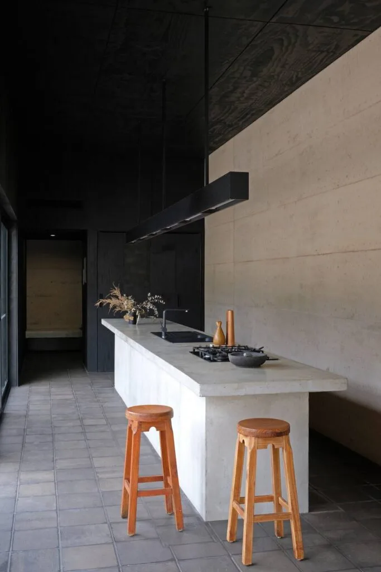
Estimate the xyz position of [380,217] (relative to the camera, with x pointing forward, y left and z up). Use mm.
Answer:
(4355, -1417, 515)

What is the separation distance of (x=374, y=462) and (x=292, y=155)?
302 centimetres

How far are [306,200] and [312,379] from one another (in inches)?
105

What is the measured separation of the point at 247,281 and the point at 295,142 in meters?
1.99

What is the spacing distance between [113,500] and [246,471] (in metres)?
0.91

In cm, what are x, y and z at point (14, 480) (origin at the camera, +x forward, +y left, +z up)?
(405, 122, -135)

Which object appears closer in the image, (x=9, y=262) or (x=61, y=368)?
(x=9, y=262)

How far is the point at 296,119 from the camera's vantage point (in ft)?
18.9

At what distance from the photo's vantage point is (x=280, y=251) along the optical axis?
6156mm

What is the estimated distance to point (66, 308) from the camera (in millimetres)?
12281

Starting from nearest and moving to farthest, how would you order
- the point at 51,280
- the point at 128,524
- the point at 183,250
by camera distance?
the point at 128,524 < the point at 183,250 < the point at 51,280

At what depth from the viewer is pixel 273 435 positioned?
9.59 feet

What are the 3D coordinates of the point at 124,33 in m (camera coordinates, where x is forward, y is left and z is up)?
(4.28, 0.49, 1.85)

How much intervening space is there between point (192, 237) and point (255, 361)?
18.6 ft

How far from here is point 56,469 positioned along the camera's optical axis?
4289mm

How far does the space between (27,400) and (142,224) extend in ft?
7.93

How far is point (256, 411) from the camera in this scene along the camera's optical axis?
3.45 m

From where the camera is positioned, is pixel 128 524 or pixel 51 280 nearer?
pixel 128 524

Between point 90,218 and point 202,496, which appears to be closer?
point 202,496

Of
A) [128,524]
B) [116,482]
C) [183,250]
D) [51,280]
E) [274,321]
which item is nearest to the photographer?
[128,524]

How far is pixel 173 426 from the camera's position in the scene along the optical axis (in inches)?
167

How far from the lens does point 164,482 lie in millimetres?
3453

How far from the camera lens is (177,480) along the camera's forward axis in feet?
10.9
